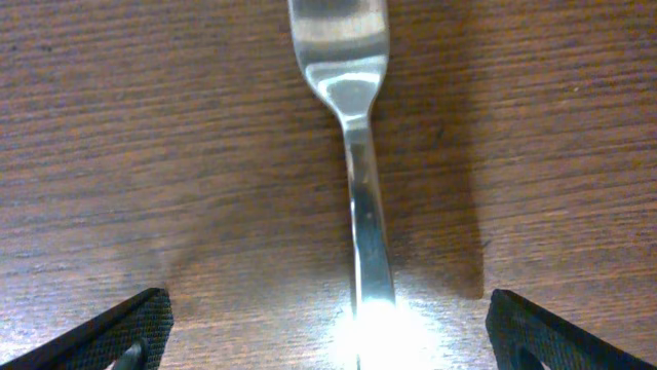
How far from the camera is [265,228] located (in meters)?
0.098

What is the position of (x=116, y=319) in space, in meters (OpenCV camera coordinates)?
(-0.046, 0.030, 0.073)

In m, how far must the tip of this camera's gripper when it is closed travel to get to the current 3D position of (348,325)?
0.014

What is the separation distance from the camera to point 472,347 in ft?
0.351

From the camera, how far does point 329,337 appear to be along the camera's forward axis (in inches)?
4.07

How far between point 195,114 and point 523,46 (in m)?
0.095

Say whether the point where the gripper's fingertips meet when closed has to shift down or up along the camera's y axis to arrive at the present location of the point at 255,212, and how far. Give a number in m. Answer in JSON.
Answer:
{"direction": "up", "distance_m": 0.027}

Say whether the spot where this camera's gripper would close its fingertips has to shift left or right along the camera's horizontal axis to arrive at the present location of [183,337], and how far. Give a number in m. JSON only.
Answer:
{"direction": "left", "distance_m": 0.043}

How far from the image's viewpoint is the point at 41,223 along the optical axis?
0.094 meters

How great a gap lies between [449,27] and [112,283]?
12.2 centimetres

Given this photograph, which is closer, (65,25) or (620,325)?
(65,25)

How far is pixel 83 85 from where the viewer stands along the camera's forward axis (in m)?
0.090

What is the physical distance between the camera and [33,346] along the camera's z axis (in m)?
0.099

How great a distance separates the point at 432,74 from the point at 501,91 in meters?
0.021

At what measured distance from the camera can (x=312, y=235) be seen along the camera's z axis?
9.9 centimetres

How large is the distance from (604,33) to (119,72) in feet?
0.449

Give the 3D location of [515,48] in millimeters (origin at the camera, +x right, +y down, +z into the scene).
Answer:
(54, -39, 94)

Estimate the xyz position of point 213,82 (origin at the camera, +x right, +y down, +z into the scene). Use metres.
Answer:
(-0.031, -0.028, 0.092)

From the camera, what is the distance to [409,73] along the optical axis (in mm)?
94

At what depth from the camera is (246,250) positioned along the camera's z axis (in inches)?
3.87

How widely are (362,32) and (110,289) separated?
0.102m

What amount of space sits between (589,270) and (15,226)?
0.174 meters

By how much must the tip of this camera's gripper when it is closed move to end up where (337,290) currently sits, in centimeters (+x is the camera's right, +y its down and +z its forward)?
(0.4, -0.2, 0.7)
